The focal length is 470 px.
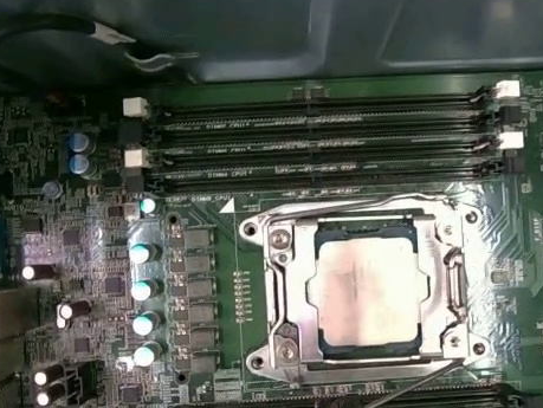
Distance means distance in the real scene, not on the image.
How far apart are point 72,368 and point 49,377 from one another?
0.034ft

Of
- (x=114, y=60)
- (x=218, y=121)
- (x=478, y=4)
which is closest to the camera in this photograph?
(x=478, y=4)

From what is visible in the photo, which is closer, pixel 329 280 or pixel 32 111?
pixel 329 280

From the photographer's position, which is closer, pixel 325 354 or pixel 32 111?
pixel 325 354

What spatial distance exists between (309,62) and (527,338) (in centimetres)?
15.0

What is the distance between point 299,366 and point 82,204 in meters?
0.115

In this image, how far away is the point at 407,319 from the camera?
18.6 cm

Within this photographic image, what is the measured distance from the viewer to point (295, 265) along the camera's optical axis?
0.192 metres

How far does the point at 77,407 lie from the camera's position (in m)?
0.198

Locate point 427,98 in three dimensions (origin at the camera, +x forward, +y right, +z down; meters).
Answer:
(0.199, 0.067, -0.045)

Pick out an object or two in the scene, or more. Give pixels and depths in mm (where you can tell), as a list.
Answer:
- thin socket lever wire [419,383]
- cpu [369,291]: 188 mm

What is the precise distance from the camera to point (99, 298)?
0.661ft

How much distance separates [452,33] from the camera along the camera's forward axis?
0.556 feet

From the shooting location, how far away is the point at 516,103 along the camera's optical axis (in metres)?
0.186

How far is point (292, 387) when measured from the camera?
0.616 feet

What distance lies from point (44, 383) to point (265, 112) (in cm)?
14.1

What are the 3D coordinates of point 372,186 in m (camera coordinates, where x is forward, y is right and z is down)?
(0.198, 0.043, -0.007)

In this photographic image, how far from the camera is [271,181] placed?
0.201 meters
